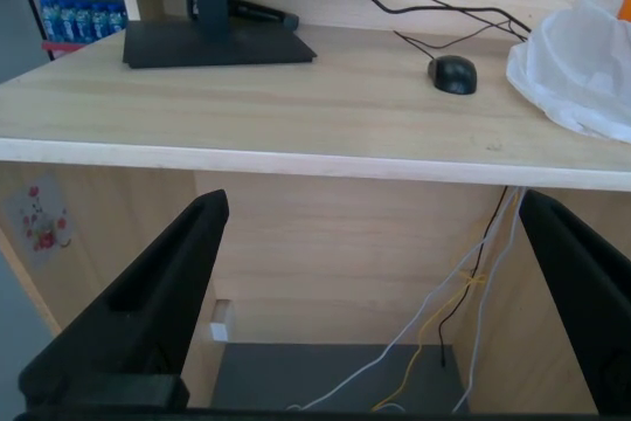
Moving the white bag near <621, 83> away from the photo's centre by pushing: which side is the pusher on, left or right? Left
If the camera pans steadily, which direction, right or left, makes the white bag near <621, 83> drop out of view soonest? Left
